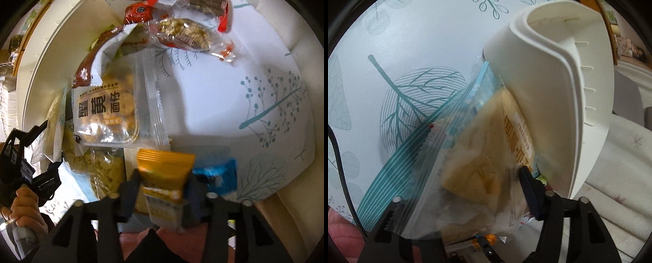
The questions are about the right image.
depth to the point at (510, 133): 0.11 m
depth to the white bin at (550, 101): 0.08 m
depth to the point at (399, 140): 0.10 m
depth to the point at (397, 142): 0.10 m
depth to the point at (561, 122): 0.08 m
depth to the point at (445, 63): 0.10 m
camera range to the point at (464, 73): 0.11 m
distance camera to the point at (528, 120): 0.12 m
